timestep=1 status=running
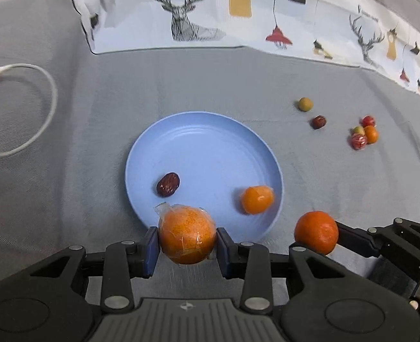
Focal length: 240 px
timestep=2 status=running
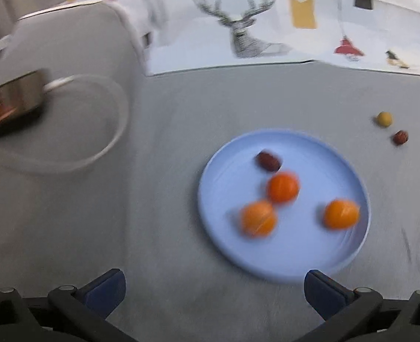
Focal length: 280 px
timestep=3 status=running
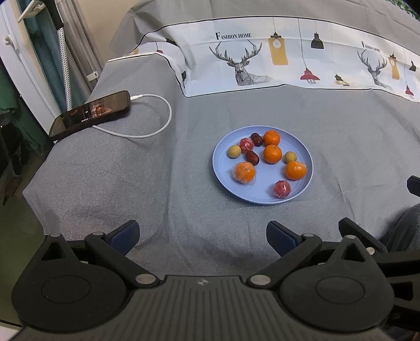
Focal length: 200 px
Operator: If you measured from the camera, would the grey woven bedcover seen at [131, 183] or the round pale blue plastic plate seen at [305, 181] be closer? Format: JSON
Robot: {"estimate": "grey woven bedcover"}
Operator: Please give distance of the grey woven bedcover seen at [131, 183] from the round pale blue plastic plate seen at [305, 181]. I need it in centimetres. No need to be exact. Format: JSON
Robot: {"estimate_cm": 30}
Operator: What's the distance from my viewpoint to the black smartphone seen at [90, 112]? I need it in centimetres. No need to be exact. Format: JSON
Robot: {"estimate_cm": 29}
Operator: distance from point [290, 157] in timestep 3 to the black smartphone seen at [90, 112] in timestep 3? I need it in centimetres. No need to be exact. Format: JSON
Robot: {"estimate_cm": 38}
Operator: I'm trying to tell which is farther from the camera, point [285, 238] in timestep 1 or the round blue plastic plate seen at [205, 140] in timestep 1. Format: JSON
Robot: {"estimate": "round blue plastic plate seen at [205, 140] in timestep 1"}
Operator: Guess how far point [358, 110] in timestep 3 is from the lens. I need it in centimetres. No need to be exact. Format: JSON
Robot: {"estimate_cm": 44}
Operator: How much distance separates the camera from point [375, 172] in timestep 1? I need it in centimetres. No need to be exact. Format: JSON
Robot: {"estimate_cm": 38}
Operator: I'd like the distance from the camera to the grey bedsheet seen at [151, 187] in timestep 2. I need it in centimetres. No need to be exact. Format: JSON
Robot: {"estimate_cm": 34}
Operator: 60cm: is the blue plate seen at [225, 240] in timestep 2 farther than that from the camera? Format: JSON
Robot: {"estimate": false}
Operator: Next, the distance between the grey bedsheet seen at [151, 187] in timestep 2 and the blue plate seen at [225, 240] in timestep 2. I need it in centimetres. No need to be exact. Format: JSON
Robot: {"estimate_cm": 12}
